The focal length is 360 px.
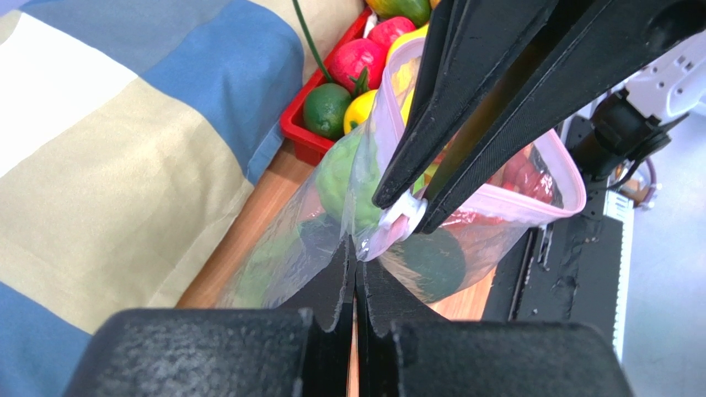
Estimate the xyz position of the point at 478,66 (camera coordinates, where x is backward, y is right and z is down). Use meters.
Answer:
(-0.084, 0.029, -0.032)

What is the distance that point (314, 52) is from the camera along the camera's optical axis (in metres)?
0.42

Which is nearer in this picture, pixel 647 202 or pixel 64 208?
pixel 64 208

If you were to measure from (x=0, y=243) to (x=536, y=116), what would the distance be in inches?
14.25

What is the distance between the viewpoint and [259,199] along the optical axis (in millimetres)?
466

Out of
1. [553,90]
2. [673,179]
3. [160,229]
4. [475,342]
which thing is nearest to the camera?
[475,342]

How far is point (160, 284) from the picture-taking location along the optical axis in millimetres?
327

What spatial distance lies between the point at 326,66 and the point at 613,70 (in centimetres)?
44.6

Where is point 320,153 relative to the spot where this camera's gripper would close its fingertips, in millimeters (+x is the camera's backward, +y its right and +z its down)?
(-298, -46, -80)

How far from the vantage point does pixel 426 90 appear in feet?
0.34

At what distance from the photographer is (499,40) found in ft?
0.26

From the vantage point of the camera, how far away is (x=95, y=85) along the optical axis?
12.89 inches

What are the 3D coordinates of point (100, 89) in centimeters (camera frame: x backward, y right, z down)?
(-32.7, -23.7, -10.4)

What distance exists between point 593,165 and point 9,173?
26.33 inches

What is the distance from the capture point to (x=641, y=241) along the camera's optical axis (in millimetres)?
505

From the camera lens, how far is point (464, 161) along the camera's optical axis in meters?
0.10

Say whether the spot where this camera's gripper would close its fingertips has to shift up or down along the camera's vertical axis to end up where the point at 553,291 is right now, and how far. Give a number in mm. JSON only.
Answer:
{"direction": "down", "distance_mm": 96}

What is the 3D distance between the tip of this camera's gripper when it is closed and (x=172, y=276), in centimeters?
26.0

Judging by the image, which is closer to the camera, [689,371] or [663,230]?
[689,371]

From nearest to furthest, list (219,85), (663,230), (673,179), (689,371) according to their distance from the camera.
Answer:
1. (219,85)
2. (689,371)
3. (663,230)
4. (673,179)

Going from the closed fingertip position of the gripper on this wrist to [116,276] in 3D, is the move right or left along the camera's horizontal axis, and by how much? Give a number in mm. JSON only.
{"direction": "left", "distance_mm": 201}

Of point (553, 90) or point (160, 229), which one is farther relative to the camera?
point (160, 229)

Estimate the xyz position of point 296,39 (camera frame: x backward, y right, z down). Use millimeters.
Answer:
(-420, -72, -191)

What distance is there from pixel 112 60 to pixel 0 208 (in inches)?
6.38

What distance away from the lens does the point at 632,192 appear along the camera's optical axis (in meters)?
0.54

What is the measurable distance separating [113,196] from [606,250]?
1.916 feet

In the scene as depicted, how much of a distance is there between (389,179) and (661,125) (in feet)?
1.57
